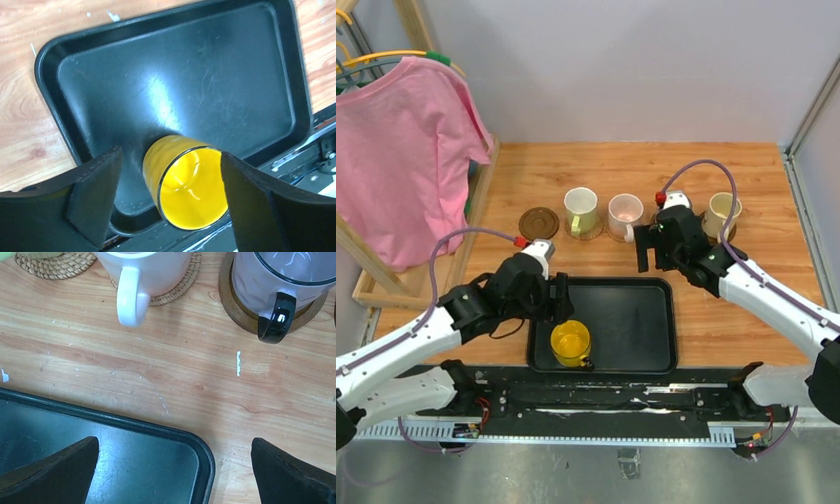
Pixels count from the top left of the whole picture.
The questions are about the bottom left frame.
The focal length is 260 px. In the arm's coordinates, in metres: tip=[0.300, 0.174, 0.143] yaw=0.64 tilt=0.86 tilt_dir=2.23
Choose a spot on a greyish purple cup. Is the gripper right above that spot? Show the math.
Greyish purple cup: at (293, 272)
Going straight down, the gripper lands at: (180, 429)
Error right in the picture ≈ 0.111 m
Error up in the picture ≈ 0.156 m
Picture right, in the arm's axes = (cos(yaw), sin(yaw)) = (cos(0.64), sin(0.64)) = (0.802, 0.597)
Picture up, in the arm's axes = (-sin(yaw), cos(yaw)) = (-0.597, 0.802)
Move = error right * picture right + error up * picture up = 0.111 * (0.802, 0.597) + 0.156 * (-0.597, 0.802) = (-0.004, 0.191) m
New position = tip + move = (0.300, 0.174) + (-0.004, 0.191) = (0.296, 0.365) m
Distance to move = sqrt((-0.004)^2 + 0.191^2) = 0.191 m
Lined up (within 0.02 m)? 0.191 >= 0.02, so no
